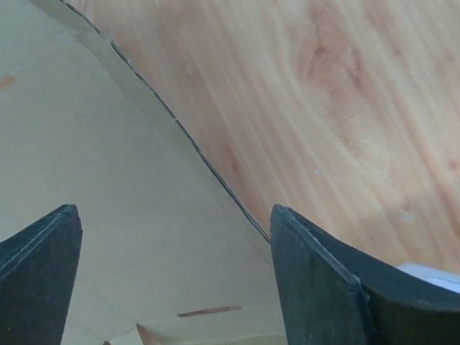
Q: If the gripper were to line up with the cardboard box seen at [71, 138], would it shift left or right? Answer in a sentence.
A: Compared with the jaws, the cardboard box is off to the left.
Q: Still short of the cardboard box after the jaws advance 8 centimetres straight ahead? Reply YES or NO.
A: NO.
